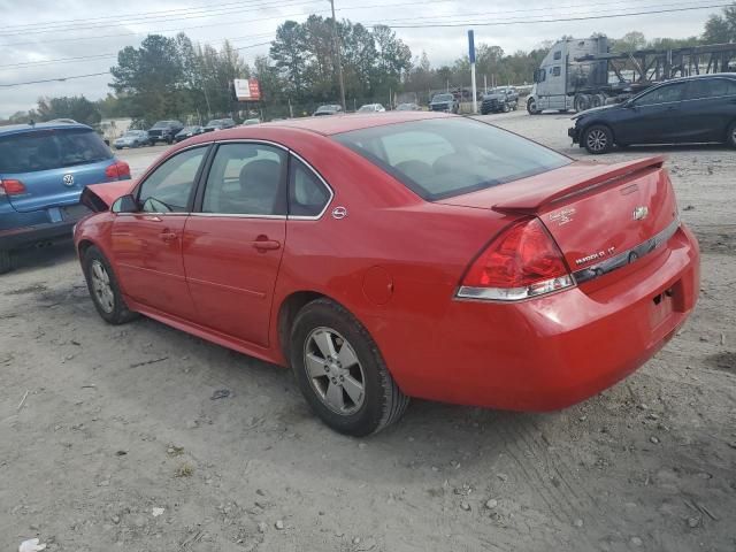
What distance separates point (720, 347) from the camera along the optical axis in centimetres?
368

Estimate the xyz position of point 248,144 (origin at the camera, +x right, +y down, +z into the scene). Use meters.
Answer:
(-0.70, -0.78, 3.63)

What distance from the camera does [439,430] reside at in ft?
10.5

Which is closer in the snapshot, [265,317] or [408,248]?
[408,248]

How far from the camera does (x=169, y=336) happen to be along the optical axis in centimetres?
493

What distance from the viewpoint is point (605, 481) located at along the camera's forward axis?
8.69 feet

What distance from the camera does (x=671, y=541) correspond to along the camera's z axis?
2.28 metres

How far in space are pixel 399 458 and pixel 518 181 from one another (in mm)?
1488

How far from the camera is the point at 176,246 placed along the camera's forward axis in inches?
157

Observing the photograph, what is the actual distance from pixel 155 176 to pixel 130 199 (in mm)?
266

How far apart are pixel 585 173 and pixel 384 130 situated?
1.14 m

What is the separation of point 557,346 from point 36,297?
591cm

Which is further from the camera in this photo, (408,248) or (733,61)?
(733,61)

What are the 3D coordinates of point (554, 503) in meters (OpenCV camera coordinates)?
(0.78, 0.95, 2.56)

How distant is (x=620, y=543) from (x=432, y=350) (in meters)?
1.01

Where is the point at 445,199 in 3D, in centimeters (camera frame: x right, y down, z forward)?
(35, -35, 278)

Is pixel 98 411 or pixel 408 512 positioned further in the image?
pixel 98 411

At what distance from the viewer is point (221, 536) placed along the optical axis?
2.58 m

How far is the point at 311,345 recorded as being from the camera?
323 cm

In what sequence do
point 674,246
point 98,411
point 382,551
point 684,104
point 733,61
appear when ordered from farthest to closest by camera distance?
point 733,61
point 684,104
point 98,411
point 674,246
point 382,551

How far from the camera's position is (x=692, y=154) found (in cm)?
1148

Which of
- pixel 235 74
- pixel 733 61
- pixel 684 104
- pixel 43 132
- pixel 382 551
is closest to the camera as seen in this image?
pixel 382 551

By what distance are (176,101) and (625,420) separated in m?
82.6
